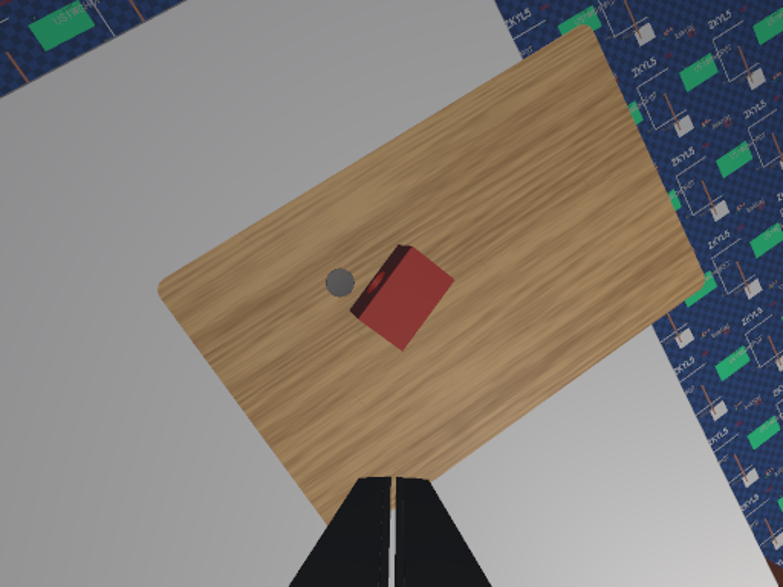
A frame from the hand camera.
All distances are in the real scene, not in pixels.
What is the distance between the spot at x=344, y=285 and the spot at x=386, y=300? Around 5.0 cm
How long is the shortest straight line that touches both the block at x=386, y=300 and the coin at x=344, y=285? Around 0.8 cm
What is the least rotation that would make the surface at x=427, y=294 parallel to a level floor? Around 0 deg
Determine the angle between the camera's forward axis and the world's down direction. Around 14 deg
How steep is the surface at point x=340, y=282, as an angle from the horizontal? Around 0 deg
